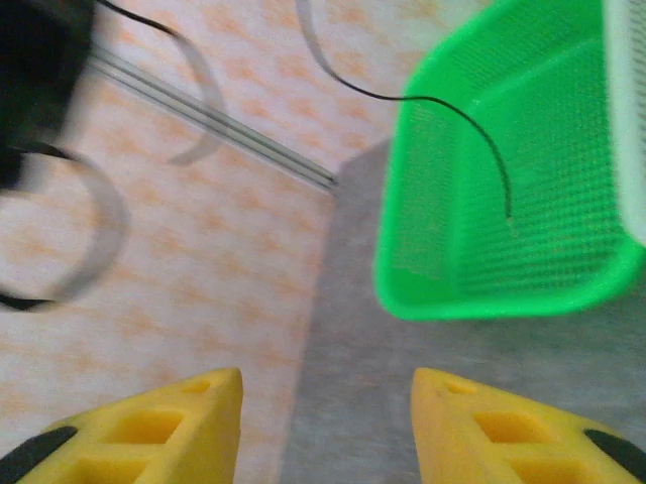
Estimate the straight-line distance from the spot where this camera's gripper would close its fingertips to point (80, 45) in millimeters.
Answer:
155

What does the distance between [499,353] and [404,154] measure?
0.264 metres

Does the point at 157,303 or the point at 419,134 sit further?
the point at 157,303

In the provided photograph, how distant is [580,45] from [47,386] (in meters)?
0.826

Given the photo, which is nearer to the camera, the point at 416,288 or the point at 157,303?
the point at 416,288

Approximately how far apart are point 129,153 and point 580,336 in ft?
2.312

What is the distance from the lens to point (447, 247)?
49.6 cm

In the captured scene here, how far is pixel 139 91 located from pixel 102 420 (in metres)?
0.759

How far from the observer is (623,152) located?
0.271 meters

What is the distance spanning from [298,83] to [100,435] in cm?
66.1

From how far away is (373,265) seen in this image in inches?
24.89

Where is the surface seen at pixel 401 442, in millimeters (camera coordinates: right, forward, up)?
(88, 466, -242)

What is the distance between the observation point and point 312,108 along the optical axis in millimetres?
709

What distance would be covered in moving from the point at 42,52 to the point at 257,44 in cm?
49.9

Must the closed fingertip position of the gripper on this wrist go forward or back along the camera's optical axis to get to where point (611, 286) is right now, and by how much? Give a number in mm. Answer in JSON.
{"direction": "forward", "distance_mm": 164}

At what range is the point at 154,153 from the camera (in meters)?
0.711

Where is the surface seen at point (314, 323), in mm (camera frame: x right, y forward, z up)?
(-23, 714, -153)

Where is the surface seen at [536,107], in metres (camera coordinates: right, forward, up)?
(0.252, 0.471, 0.158)

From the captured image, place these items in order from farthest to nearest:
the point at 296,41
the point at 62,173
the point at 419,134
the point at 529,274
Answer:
the point at 62,173, the point at 296,41, the point at 419,134, the point at 529,274

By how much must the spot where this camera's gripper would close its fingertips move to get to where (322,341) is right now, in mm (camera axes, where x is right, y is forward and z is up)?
(-8, 579, -140)

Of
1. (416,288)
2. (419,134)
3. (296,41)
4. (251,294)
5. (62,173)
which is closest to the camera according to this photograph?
(416,288)

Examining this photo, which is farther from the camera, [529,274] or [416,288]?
[416,288]

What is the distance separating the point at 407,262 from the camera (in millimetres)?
468

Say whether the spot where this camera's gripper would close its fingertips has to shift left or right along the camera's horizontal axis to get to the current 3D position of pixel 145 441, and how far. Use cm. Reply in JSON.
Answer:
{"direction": "left", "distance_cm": 3.4}

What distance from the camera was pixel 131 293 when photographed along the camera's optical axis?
2.125ft

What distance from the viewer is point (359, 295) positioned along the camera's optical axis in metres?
0.634

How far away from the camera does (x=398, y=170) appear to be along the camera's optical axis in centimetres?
50.2
